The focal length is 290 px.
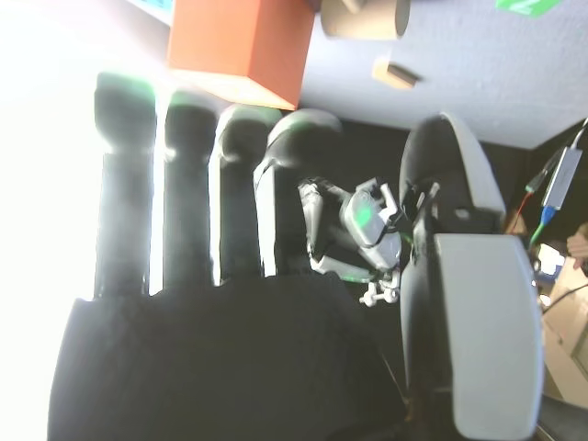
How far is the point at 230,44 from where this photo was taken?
0.242 m

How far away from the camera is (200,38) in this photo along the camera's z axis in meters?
0.248

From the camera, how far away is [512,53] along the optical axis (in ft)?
0.921

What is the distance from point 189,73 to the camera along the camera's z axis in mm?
257

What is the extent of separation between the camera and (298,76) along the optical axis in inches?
12.30

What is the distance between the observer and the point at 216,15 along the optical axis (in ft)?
0.788

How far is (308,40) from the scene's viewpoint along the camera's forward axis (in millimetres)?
309
